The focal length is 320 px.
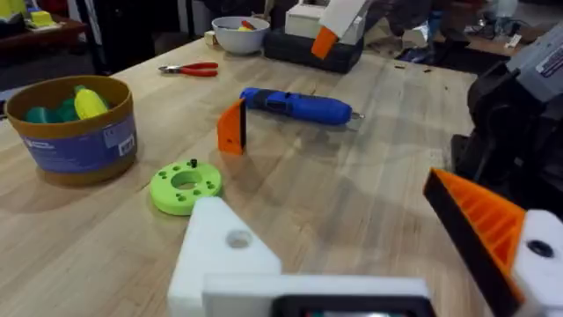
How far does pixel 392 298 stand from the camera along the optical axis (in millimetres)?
101

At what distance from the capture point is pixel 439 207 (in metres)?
0.179

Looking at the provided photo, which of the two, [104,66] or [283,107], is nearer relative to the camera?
[283,107]

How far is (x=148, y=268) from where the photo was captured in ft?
1.058

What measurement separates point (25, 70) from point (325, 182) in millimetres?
3427

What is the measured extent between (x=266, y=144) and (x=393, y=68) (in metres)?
0.522

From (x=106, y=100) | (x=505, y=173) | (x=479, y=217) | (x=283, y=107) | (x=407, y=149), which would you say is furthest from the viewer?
(x=283, y=107)

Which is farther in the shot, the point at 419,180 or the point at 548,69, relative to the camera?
the point at 419,180

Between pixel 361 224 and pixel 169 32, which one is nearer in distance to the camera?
pixel 361 224

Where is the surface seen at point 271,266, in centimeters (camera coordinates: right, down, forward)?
(-0.3, 3.9, 12.0)

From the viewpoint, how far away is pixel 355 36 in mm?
785

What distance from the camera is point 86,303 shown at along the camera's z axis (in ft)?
0.950

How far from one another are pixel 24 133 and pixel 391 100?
24.61 inches

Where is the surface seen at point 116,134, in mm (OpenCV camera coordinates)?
(-199, -34, 393)

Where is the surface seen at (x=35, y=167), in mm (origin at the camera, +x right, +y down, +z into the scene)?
(-333, 8, 438)

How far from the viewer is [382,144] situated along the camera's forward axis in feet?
1.762

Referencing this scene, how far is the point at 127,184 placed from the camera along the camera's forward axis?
0.420m

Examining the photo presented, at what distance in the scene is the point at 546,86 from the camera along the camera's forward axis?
0.343 m

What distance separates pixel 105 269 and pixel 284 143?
304mm

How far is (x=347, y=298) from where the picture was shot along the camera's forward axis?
101mm

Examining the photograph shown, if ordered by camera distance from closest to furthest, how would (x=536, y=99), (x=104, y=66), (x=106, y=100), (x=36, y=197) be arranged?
(x=536, y=99)
(x=36, y=197)
(x=106, y=100)
(x=104, y=66)

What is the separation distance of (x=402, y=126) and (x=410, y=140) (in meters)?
0.049

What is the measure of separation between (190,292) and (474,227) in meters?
0.139
